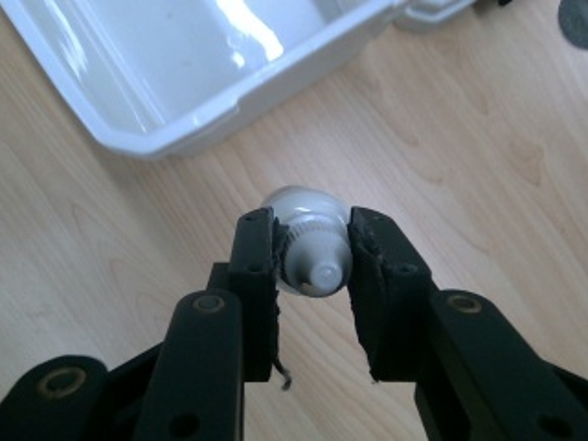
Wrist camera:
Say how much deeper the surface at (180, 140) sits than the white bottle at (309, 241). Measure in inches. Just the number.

2.0

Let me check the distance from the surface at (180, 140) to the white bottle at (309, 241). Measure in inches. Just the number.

3.0

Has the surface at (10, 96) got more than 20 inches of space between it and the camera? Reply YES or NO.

NO

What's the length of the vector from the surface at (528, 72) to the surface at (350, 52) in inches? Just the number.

5.8

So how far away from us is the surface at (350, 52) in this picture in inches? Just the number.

9.6

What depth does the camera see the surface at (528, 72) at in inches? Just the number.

11.8

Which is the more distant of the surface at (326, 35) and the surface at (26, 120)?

surface at (26, 120)

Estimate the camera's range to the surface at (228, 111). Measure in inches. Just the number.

6.0

